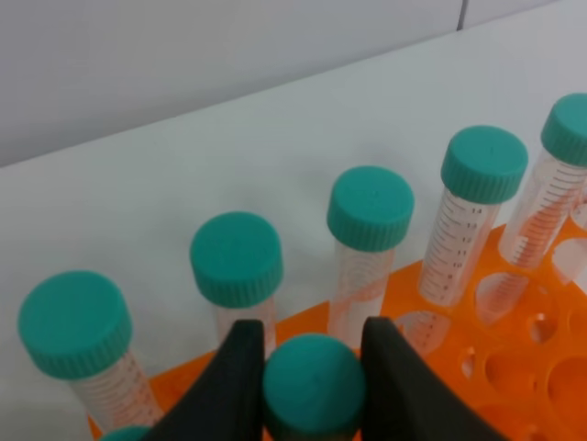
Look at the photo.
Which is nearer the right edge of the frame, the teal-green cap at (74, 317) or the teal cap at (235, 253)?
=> the teal cap
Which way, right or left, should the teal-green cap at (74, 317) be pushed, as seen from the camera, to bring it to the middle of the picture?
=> right
